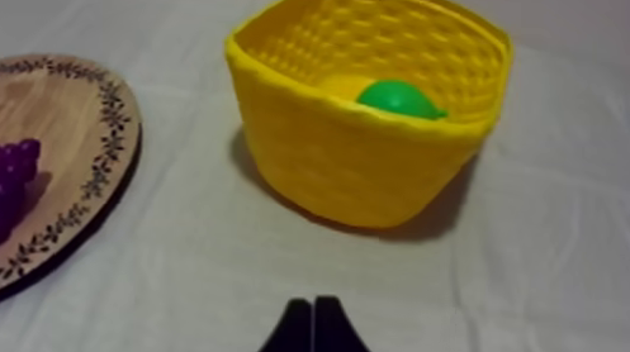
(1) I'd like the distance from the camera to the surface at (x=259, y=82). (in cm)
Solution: 28 cm.
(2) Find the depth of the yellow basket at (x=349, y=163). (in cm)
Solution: 30 cm from the camera.
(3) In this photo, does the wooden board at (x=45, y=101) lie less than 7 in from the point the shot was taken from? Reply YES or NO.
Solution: NO
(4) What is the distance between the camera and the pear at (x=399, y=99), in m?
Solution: Roughly 0.38 m.
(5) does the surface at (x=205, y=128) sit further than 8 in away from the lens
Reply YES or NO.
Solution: YES
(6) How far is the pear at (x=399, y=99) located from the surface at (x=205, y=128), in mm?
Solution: Estimated: 161 mm.
